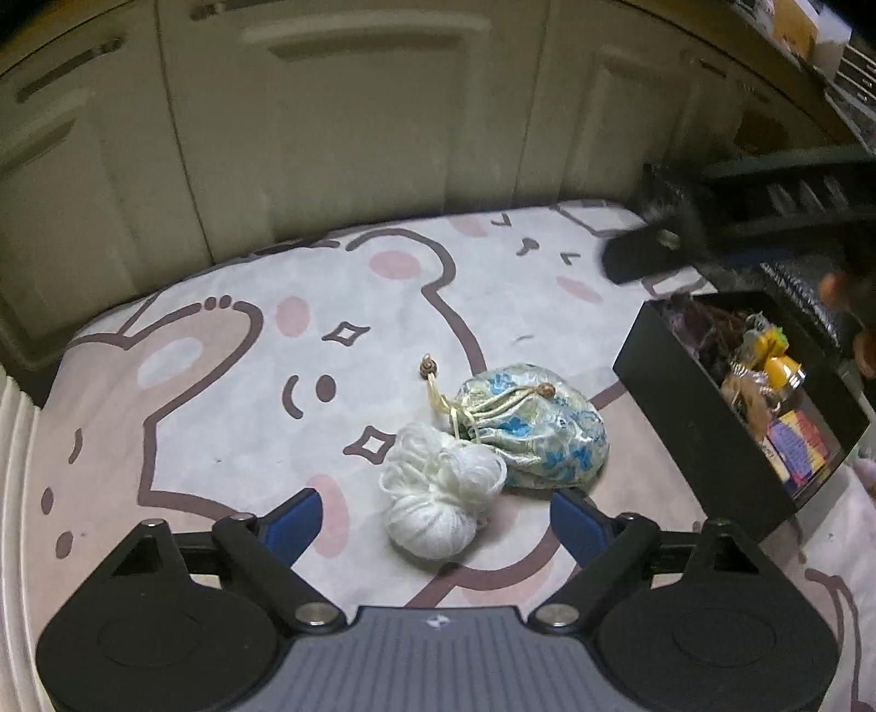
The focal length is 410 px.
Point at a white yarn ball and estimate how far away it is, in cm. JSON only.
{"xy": [438, 501], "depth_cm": 19.4}
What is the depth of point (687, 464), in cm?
24.1
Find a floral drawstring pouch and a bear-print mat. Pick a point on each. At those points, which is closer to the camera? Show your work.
Floral drawstring pouch: at (540, 433), depth ~ 21.8 cm
Bear-print mat: at (230, 395), depth ~ 26.6 cm
Compare the depths: 21.8 < 26.6
Closer to the camera: floral drawstring pouch
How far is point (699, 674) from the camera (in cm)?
3.9
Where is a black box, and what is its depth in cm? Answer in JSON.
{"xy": [707, 433], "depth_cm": 21.9}
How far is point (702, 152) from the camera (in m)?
0.461
